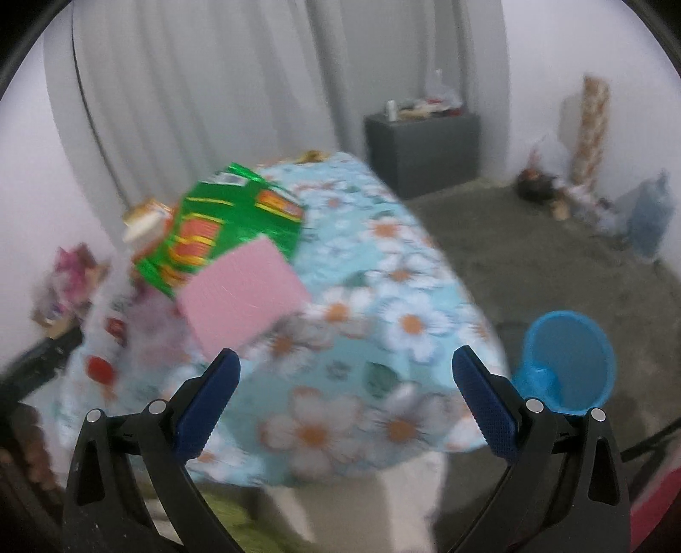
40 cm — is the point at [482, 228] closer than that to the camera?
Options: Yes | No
No

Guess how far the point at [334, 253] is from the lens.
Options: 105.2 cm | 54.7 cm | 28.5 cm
28.5 cm

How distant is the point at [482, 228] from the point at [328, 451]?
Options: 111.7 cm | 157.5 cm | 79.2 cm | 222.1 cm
111.7 cm

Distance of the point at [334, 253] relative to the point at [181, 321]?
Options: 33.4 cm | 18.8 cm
18.8 cm

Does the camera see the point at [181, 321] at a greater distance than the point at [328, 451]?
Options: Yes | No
Yes

